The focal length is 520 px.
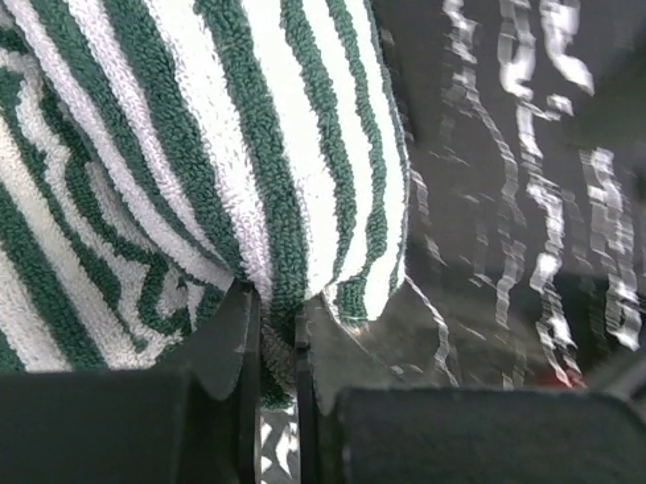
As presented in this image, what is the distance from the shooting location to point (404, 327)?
231mm

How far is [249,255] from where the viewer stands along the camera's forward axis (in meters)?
0.114

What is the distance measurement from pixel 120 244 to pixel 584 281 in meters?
0.260

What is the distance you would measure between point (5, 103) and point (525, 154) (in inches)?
9.08

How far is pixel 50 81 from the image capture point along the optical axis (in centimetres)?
12.1

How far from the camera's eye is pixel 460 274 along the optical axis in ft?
0.810

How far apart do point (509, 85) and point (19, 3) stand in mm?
219

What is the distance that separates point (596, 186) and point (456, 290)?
0.393ft

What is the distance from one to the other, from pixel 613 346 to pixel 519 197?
0.417 ft

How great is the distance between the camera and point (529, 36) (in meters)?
0.260

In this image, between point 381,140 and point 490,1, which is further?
point 490,1

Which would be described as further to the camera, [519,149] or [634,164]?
[634,164]

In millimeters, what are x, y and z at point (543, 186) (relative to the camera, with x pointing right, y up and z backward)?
(115, 29, -275)

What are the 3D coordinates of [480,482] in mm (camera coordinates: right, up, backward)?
(10, -15, -32)

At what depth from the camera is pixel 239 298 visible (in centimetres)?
11.9

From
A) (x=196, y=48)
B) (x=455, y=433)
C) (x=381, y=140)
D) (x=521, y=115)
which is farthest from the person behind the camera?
(x=521, y=115)

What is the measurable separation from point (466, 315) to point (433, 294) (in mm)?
25

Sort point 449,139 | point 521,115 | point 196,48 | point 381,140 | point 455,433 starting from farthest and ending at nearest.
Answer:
point 521,115
point 449,139
point 381,140
point 196,48
point 455,433

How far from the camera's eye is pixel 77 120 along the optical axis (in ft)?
0.386

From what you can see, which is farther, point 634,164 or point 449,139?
point 634,164

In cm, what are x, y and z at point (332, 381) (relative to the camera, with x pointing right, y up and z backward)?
(0.1, -2.1, -7.8)

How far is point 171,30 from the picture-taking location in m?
0.098

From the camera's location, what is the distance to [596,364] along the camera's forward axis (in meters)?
0.312
